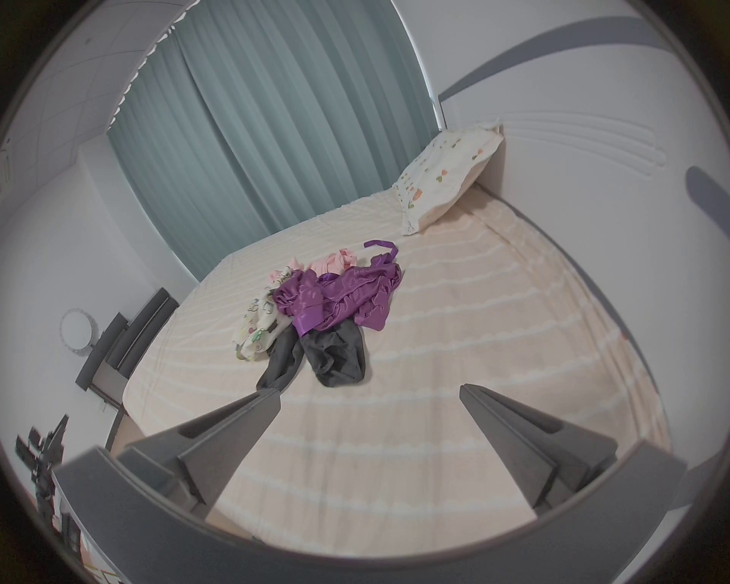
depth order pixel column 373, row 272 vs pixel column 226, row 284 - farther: Pixel column 226, row 284.
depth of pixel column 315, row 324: 37.9 cm.
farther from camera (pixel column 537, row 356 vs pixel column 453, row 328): Pixel column 453, row 328.
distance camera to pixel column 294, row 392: 34.9 cm.
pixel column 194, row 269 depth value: 230.3 cm.
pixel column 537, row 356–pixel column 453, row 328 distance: 14.6 cm.
